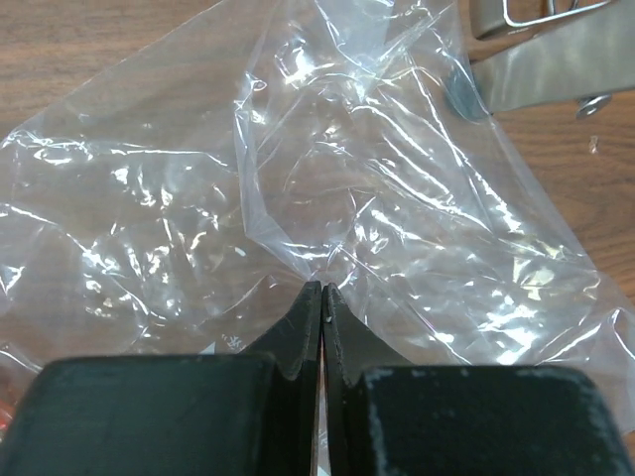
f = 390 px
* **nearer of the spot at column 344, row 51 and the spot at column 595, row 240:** the spot at column 344, row 51
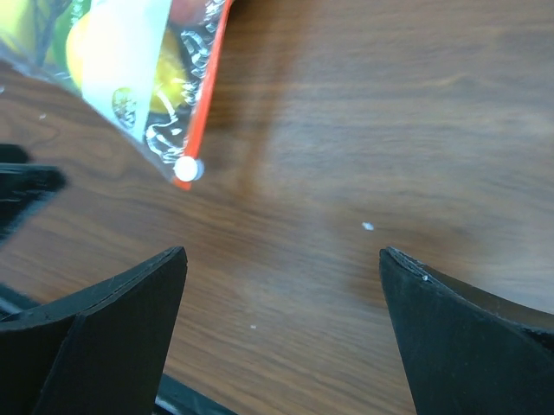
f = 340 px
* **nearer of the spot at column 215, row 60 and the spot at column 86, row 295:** the spot at column 86, row 295
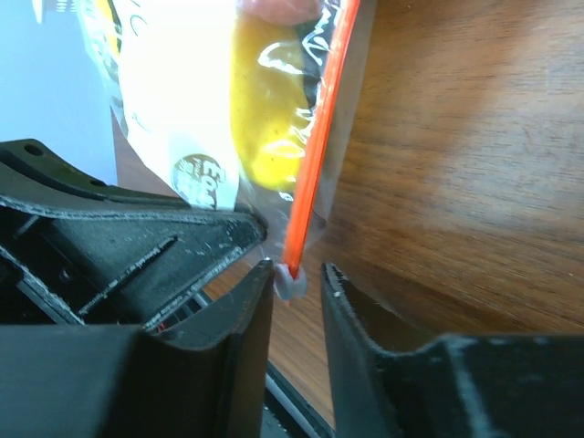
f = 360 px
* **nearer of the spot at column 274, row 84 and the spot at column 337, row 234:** the spot at column 274, row 84
